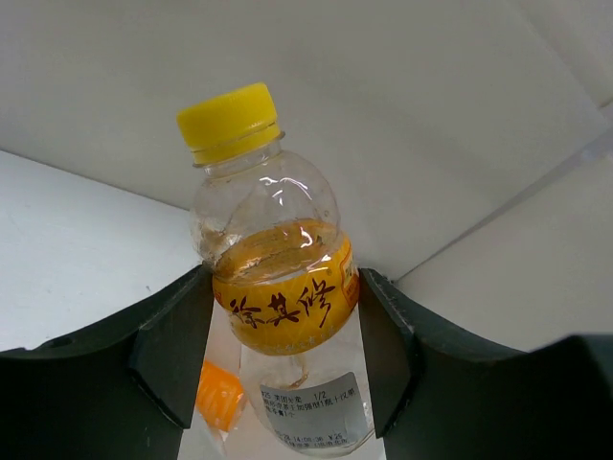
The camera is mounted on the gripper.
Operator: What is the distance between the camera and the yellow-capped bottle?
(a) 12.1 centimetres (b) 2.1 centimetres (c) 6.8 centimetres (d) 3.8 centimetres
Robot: a
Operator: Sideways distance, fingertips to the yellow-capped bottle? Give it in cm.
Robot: 0.3 centimetres to the left
